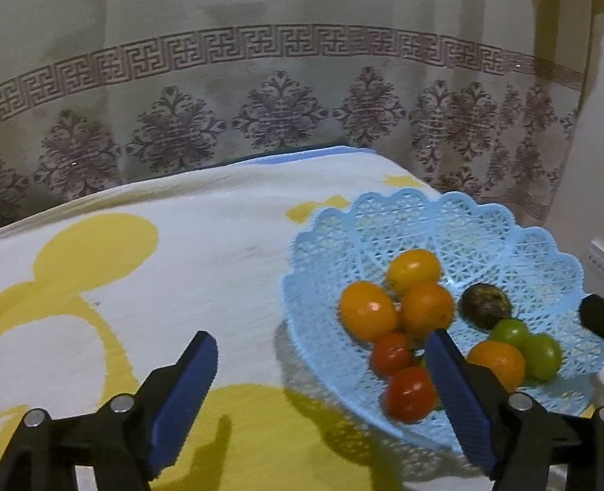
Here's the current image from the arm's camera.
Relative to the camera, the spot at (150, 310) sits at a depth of 24.1 cm.
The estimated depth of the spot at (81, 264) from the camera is 28.0 cm.
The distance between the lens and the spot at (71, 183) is 40.3 cm.
